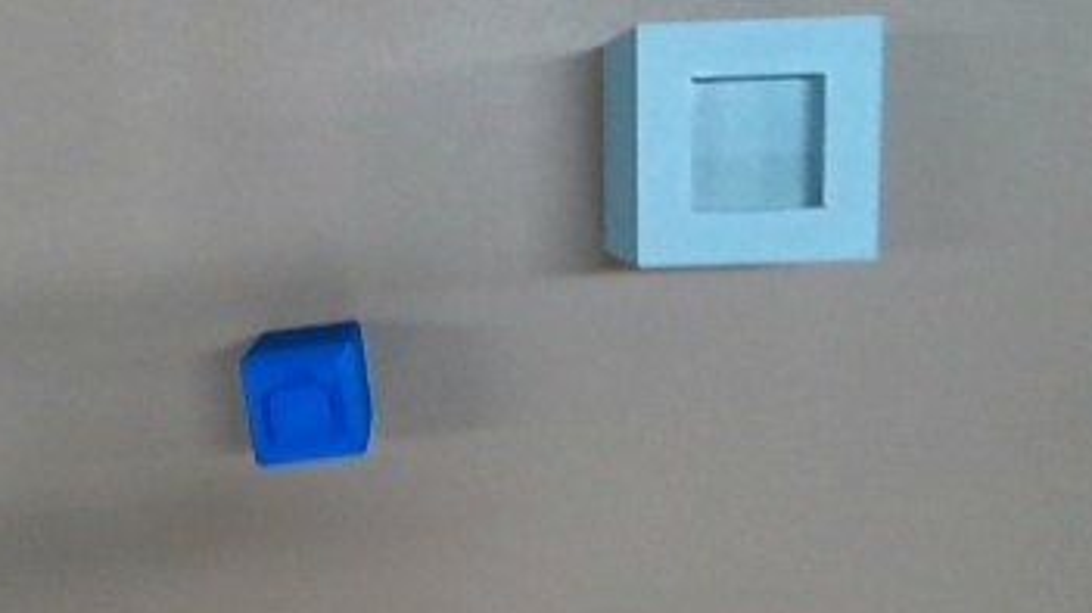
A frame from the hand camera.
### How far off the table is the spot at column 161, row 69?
0 mm

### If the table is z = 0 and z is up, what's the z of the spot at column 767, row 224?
78 mm

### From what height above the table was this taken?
533 mm

